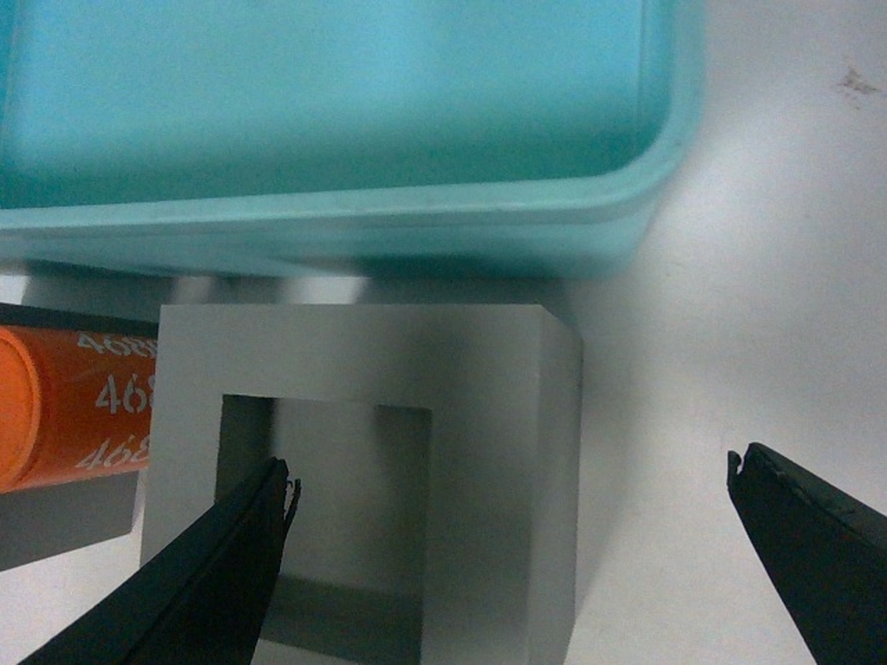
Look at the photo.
Measured from the fingertips, the gray square-recess cube is 4 cm away.
The cylinder lies roughly 12 cm from the fingertips.
